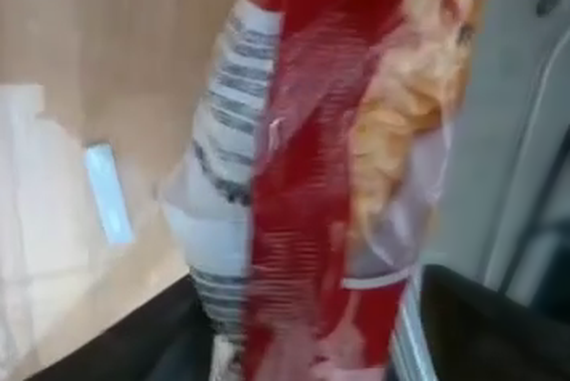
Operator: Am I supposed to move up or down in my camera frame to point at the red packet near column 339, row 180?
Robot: It's up.
